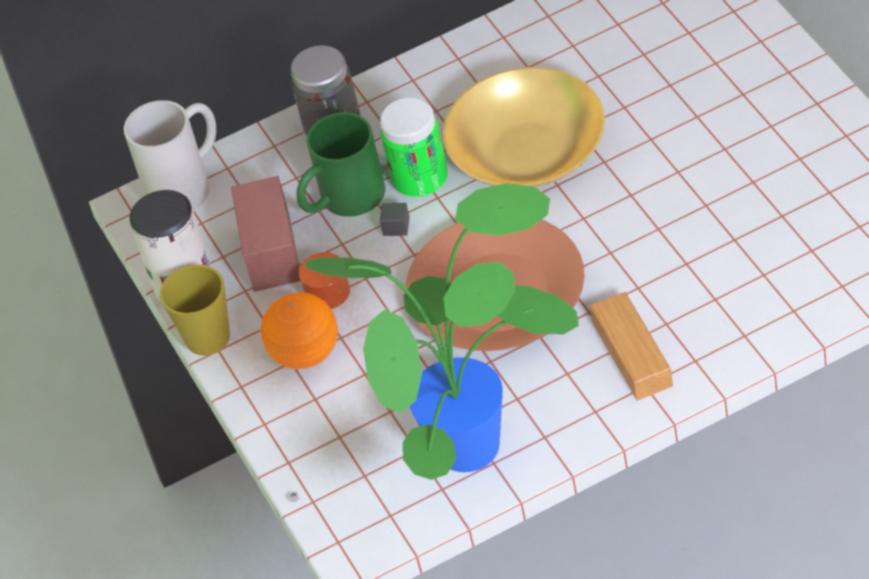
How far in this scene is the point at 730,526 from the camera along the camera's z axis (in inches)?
141.57

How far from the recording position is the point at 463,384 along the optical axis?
276.3 centimetres

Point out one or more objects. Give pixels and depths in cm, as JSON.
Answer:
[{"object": "block", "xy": [395, 219], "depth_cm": 299.5}]

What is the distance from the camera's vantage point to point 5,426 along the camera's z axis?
387.9cm

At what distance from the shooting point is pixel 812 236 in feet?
9.61

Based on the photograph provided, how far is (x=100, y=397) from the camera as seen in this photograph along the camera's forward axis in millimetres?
3887

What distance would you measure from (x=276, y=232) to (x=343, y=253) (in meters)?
0.09

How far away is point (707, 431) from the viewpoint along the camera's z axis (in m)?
3.70

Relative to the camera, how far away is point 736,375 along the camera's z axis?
2827 mm

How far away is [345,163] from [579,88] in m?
0.28

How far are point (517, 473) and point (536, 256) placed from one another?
10.86 inches

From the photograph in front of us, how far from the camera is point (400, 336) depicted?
2.62 m

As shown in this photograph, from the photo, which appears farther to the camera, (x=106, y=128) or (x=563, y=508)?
(x=563, y=508)

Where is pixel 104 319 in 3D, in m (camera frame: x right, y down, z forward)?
(-0.409, 0.038, 3.503)

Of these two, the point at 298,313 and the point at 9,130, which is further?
the point at 9,130

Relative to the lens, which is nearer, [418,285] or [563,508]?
[418,285]

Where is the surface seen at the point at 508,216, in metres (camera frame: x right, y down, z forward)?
(0.067, -0.066, 2.556)

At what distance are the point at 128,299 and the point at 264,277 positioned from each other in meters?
0.56
